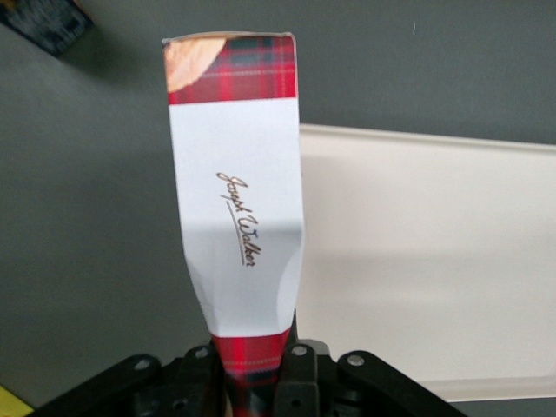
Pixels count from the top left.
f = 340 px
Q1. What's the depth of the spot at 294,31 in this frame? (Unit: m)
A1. Approximately 0.291 m.

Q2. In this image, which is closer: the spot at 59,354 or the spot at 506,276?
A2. The spot at 59,354.

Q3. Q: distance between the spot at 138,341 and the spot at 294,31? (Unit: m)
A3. Approximately 0.309 m.

